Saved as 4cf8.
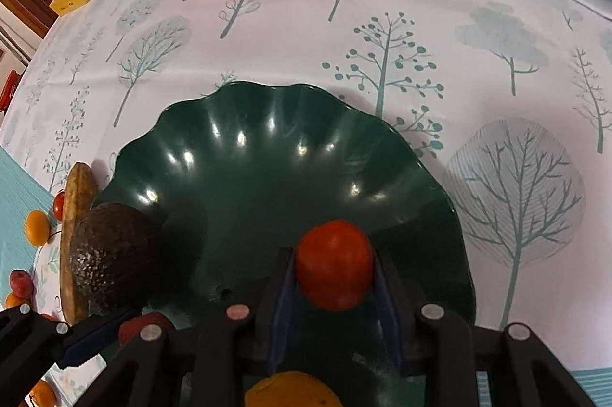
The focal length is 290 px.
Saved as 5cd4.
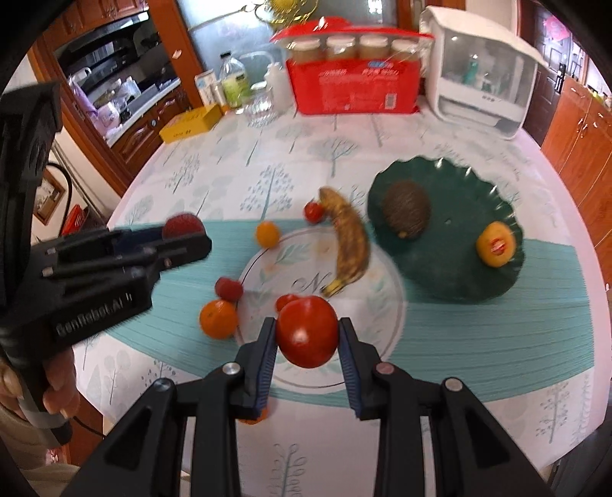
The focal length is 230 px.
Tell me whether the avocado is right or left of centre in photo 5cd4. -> Right
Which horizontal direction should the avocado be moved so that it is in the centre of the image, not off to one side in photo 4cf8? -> Right
